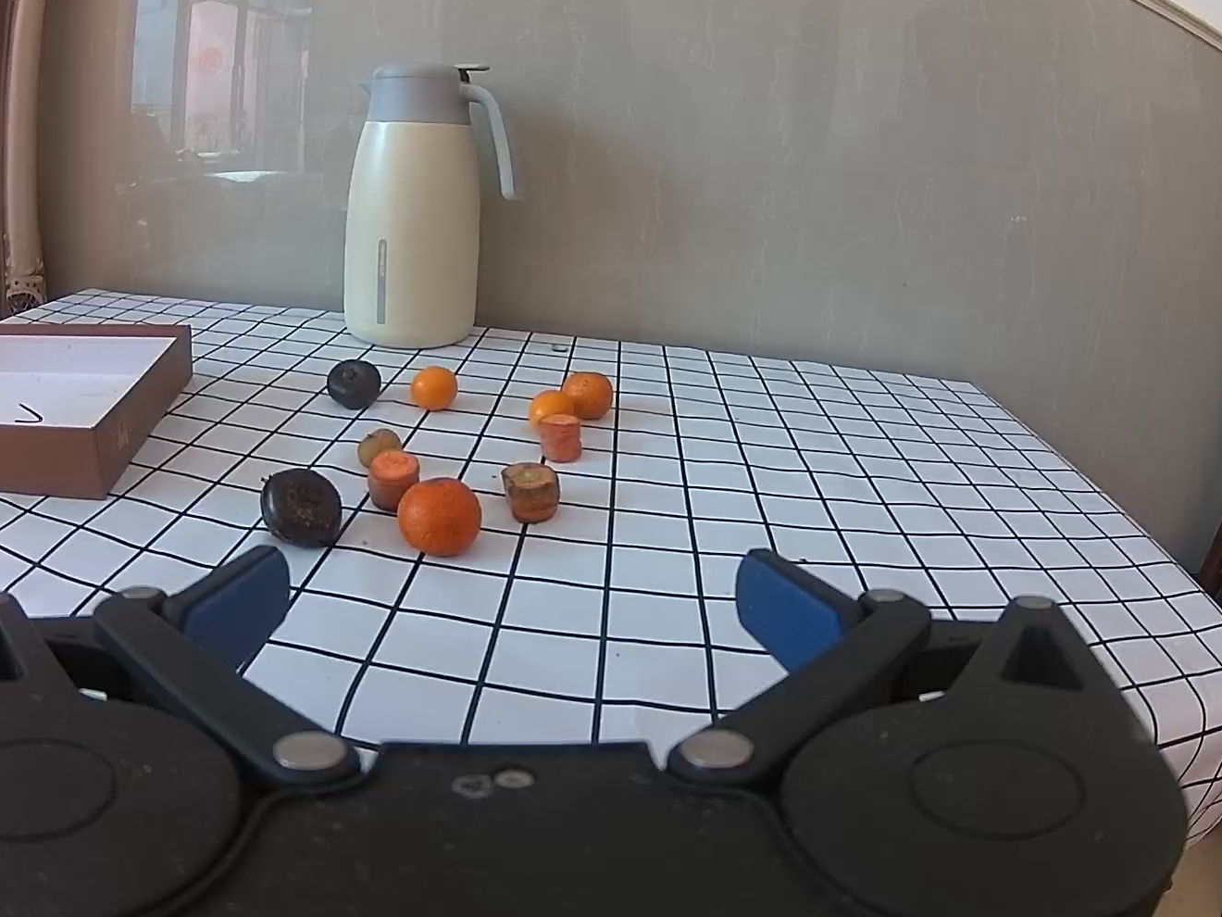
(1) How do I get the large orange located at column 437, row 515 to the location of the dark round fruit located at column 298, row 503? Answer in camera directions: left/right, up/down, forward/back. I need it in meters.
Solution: 0.071 m to the left, 0.004 m up, 0.001 m back
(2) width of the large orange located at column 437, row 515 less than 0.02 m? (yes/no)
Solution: no
